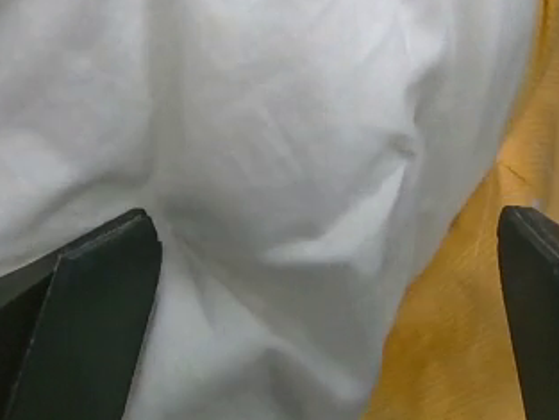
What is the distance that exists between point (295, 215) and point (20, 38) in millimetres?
56

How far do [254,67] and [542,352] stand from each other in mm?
68

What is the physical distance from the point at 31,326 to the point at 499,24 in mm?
116

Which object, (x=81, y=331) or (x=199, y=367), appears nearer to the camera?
(x=81, y=331)

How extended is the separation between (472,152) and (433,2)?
0.170 ft

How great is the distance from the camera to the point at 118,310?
130 millimetres

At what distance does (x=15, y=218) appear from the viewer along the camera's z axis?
0.403ft

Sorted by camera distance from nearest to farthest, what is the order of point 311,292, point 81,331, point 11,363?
point 11,363
point 81,331
point 311,292

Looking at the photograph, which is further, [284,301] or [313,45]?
[284,301]

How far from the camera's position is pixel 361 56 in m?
0.126

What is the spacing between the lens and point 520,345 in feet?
0.429

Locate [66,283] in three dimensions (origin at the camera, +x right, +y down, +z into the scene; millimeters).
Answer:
(-31, 10, 109)

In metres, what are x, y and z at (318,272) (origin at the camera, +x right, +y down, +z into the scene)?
(0.008, 0.012, 0.141)

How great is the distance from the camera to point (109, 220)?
137 millimetres

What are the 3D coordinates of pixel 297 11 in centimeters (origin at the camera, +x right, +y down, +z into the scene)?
(0.3, -3.4, 11.8)

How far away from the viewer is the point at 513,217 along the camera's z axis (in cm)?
13.6

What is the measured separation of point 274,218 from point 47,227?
0.040m

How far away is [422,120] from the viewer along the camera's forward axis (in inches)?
5.80

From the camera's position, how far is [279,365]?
0.158 m

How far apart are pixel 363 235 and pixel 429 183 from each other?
1.34 inches

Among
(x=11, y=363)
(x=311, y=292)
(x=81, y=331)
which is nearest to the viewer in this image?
(x=11, y=363)

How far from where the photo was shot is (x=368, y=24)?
0.127m

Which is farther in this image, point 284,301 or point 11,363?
point 284,301
